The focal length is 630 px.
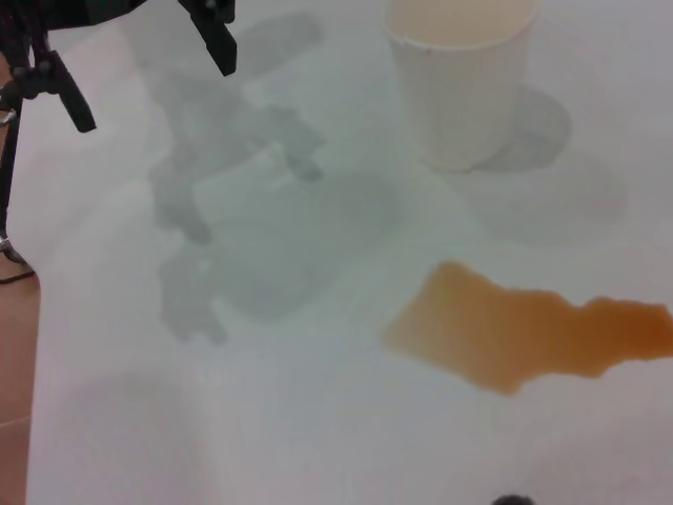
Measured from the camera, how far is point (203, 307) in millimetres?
319

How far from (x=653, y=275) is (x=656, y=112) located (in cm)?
11.5

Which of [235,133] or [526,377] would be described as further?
[235,133]

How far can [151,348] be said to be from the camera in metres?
0.309

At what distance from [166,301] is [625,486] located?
22.2 centimetres

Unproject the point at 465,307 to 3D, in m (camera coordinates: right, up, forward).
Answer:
(0.057, -0.025, 0.298)

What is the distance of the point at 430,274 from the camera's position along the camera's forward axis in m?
0.313

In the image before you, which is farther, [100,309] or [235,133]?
[235,133]

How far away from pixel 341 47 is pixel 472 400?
0.897ft

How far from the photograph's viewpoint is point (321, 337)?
299mm

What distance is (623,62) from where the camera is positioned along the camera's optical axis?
39.1 cm

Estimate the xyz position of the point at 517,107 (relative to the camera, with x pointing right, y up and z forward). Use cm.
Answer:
(10.3, 8.7, 37.9)

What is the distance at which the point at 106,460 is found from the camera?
27.6 centimetres

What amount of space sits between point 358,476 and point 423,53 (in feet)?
0.607

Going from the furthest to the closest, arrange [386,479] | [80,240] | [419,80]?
[80,240] → [419,80] → [386,479]

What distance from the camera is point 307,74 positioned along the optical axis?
429mm

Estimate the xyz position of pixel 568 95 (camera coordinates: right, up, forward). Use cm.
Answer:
(13.3, 9.4, 37.9)

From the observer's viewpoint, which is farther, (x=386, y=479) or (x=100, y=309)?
(x=100, y=309)

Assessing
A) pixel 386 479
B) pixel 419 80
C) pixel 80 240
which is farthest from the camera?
pixel 80 240

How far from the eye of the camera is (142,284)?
334 mm

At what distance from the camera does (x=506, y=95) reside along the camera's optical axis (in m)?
0.318

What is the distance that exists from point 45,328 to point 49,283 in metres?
0.030

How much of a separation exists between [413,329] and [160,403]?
0.393ft
